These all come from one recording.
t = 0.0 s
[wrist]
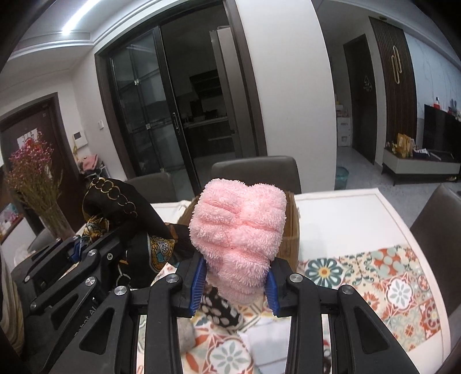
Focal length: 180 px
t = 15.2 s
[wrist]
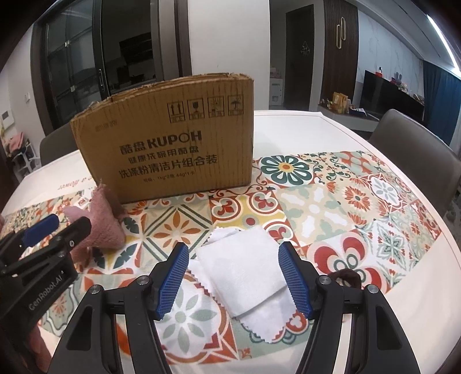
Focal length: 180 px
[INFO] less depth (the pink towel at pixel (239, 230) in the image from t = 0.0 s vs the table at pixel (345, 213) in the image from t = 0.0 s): the pink towel
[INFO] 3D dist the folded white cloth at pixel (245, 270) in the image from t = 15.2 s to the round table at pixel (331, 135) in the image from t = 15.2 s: 43.9 centimeters
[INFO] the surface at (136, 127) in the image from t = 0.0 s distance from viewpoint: 157.1 centimeters
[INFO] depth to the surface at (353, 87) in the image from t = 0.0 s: 220.5 centimeters
